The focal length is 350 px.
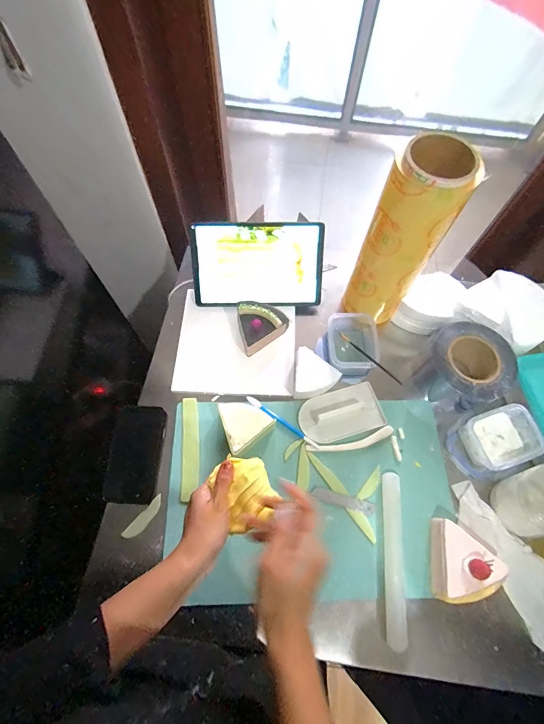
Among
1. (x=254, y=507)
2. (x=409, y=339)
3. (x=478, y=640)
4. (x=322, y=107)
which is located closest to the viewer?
(x=254, y=507)

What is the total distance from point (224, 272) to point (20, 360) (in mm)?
420

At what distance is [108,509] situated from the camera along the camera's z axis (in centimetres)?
52.3

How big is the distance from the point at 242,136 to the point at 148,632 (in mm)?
2188

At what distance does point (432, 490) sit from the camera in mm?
552

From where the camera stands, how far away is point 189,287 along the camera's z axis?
0.671m

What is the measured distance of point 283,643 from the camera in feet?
0.956

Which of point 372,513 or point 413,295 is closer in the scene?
point 372,513

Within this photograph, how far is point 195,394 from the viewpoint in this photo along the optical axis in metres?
0.601

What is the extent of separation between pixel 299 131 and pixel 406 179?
1.765 metres

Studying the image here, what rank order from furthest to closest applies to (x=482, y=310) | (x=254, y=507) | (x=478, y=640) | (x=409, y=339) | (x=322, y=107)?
(x=322, y=107)
(x=409, y=339)
(x=482, y=310)
(x=478, y=640)
(x=254, y=507)

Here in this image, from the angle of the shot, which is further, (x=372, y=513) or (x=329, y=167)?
(x=329, y=167)

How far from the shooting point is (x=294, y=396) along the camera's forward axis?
60.6cm

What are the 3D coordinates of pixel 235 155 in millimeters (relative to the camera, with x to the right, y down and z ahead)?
(-207, -1184, 1998)

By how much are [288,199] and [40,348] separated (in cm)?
175.5

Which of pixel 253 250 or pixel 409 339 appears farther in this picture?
pixel 409 339

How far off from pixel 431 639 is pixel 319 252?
60.7 cm

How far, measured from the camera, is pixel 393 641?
463mm

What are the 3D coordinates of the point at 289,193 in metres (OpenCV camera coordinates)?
(0.102, -0.988, 2.036)

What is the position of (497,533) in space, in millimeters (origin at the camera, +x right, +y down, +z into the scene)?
(337, 258, 521)

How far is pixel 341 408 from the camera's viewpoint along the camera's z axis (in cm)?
59.5

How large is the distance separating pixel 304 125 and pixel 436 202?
1777 mm

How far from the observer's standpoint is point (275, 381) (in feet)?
2.026
